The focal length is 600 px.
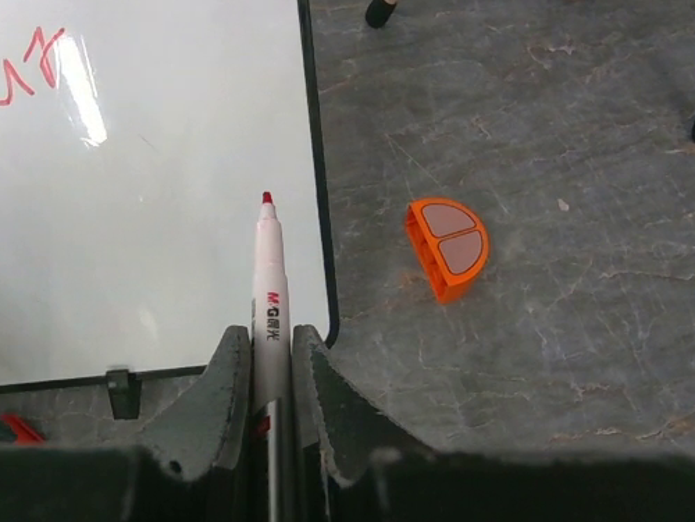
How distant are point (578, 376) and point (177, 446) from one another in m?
0.355

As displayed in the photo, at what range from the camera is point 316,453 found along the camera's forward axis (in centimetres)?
7.5

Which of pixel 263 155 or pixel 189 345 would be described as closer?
pixel 263 155

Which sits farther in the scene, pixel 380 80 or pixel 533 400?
pixel 380 80

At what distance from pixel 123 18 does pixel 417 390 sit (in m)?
0.267

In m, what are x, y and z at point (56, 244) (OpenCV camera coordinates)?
(-0.161, -0.009, 0.316)

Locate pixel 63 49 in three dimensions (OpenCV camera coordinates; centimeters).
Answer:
(-14.0, -10.5, 28.3)

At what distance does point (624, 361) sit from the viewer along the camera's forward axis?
1.288 feet

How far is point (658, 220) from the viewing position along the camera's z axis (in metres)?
0.438

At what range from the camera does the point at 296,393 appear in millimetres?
102

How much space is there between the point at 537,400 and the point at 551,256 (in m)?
0.100

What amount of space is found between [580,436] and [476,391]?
64 mm

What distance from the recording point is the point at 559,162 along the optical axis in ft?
1.499

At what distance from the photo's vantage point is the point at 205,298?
0.336 metres

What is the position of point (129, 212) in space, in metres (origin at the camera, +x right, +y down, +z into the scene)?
(-0.118, -0.026, 0.315)

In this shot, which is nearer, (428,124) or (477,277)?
(477,277)

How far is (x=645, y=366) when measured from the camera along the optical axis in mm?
392

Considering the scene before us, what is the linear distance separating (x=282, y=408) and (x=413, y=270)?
0.324 m

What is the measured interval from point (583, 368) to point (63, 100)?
0.340 meters

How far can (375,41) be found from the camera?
50.6cm

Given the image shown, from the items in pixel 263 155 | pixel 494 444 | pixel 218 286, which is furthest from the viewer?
pixel 494 444

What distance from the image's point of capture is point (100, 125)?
297mm

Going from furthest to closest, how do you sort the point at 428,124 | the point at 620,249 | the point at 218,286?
the point at 428,124 > the point at 620,249 > the point at 218,286
